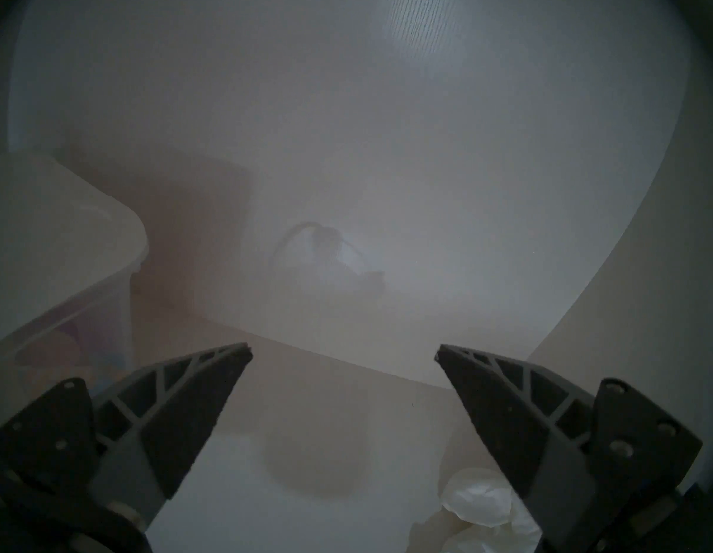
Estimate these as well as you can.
### The clothing located at 479,510: more than 0.68 m from the lens or not? Answer yes or no.
No.

### Depth of the point at 267,322 from the viewer? Tell me briefly.
Roughly 0.459 m from the viewpoint.

### what is distance of the point at 319,328 to the camera
Tell me briefly.
0.457 m or so.

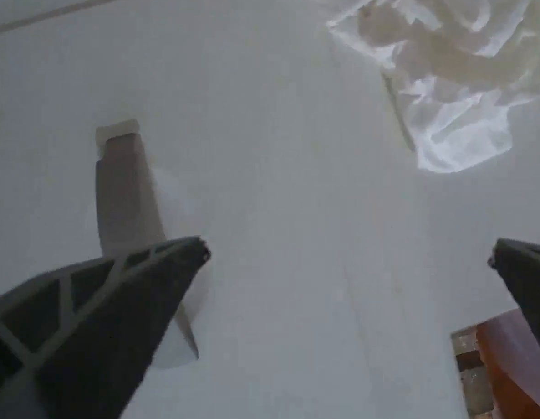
### The grey handle located at 121,192: more than 0.1 m from the lens or not? Answer yes or no.
Yes.

### Depth of the point at 201,358 from the viewer? Tell me briefly.
Roughly 0.269 m from the viewpoint.

### what is distance of the point at 148,340 to the camera
Tell me briefly.
0.098 m or so.

